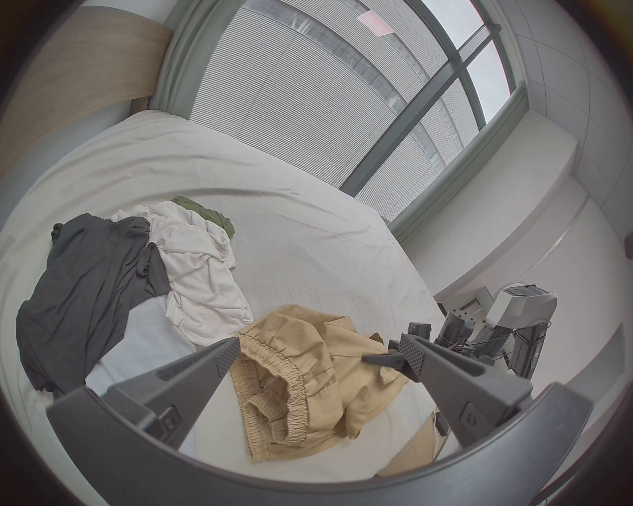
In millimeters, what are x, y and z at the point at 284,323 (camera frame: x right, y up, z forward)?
(-49, -110, 251)

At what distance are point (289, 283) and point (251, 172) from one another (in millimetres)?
536

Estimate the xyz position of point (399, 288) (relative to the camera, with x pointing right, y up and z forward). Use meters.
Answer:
(0.405, -0.172, 0.767)

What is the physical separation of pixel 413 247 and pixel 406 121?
143.1 cm

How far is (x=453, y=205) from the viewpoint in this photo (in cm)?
162.7

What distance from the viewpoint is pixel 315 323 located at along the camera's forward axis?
334 mm

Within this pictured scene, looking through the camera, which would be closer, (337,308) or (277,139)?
(337,308)

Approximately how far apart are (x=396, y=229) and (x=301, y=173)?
4.270 feet

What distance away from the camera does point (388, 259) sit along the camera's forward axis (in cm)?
91.9

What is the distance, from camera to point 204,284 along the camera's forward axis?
0.25 metres

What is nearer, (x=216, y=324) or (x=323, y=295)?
(x=216, y=324)

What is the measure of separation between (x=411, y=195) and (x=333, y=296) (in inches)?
66.63

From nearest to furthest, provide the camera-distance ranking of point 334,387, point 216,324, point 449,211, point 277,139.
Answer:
point 334,387
point 216,324
point 277,139
point 449,211

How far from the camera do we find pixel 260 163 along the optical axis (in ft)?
2.61

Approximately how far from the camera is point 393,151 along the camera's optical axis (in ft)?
3.93

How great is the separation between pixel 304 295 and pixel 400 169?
1530 mm

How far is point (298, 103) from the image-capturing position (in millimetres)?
894

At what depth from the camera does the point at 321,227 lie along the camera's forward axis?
698 mm

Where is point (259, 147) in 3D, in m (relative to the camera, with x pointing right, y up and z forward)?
(-0.388, 0.733, 1.035)

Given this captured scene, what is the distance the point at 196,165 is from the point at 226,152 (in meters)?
0.25

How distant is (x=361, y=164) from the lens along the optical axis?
4.525ft

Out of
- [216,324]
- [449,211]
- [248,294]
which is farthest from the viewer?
[449,211]

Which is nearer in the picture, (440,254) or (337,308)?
(337,308)
